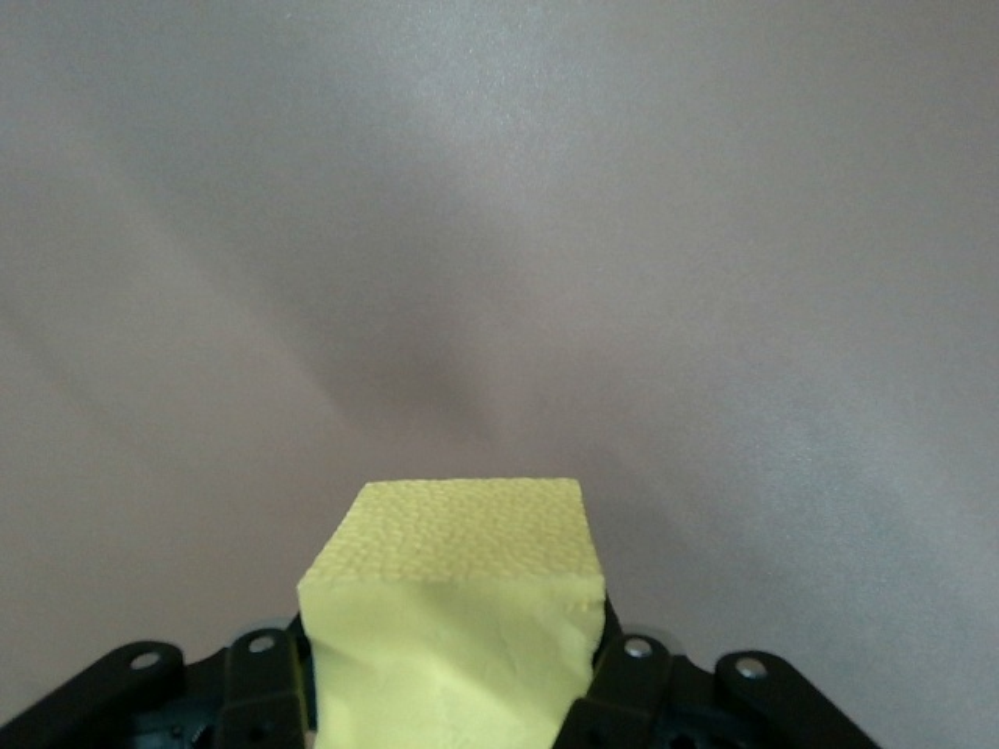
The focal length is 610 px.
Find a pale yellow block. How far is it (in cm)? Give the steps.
Location: (453, 593)
Opposite edges: (302, 614), (603, 614)
Span in the image = 603 - 302 = 301 px
True span ≈ 5.9 cm
Distance = focal length · true span / span in the image = 610 · 5.9 / 301 = 12.0 cm
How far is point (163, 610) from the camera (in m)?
0.34
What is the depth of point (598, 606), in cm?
11.7
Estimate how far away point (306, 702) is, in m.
0.12
